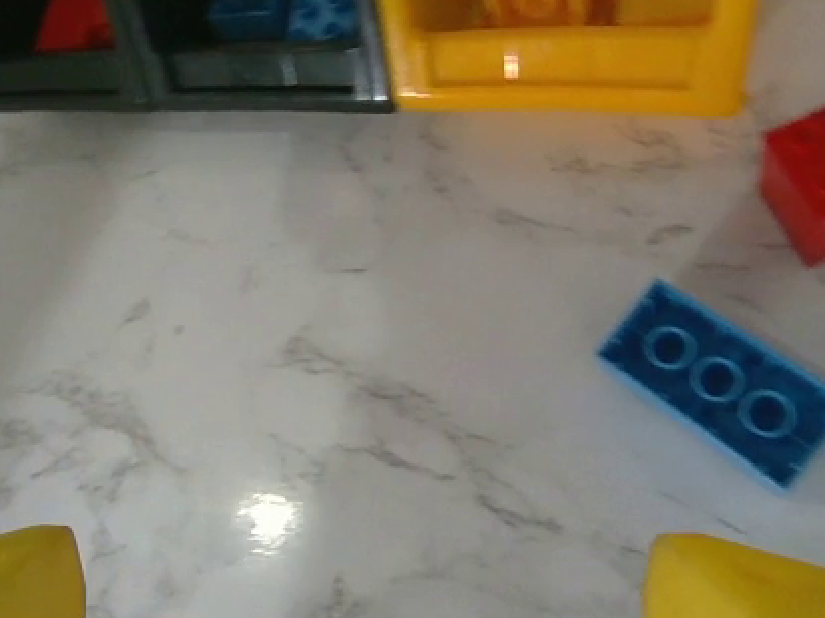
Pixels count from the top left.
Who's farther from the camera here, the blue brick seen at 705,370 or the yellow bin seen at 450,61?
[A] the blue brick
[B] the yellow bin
[B]
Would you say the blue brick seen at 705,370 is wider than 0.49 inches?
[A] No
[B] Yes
[B]
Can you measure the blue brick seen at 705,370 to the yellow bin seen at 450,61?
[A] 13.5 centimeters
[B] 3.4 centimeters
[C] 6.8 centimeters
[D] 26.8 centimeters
[A]
